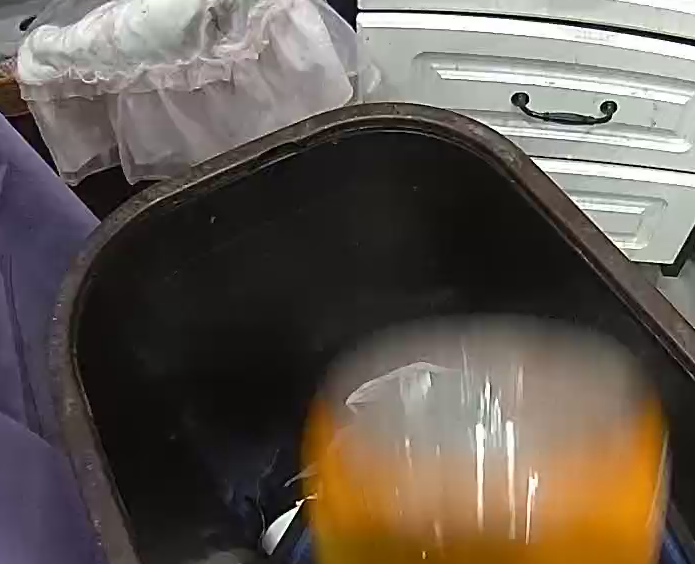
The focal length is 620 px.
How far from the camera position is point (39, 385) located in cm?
28.4

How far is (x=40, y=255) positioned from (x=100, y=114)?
387mm

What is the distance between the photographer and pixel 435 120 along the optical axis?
0.883ft

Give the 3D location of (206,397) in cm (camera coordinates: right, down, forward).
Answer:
(-7.9, 6.1, 33.0)

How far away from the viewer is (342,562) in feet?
0.30

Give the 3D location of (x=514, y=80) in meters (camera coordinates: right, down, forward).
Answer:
(0.161, -0.208, 0.585)

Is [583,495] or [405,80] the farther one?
[405,80]

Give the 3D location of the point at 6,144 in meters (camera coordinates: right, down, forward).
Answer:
(-0.174, -0.071, 0.268)

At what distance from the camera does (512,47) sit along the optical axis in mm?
555

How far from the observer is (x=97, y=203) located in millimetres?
728

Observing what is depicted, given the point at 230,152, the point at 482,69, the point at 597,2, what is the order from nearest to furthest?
the point at 230,152 < the point at 597,2 < the point at 482,69

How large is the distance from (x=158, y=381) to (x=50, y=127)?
486mm

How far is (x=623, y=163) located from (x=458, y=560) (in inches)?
26.08

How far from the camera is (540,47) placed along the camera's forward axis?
548 millimetres

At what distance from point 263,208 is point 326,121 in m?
0.05

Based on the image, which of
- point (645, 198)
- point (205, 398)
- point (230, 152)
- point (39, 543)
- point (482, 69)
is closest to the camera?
point (39, 543)

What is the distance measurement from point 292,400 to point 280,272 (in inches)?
4.09

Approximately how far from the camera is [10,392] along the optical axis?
258 millimetres

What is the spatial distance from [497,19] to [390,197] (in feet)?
1.12

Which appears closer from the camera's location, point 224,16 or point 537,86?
point 224,16

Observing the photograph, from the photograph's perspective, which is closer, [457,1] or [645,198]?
[457,1]

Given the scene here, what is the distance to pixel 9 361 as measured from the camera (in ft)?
0.88

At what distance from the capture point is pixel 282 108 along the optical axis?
1.975 feet
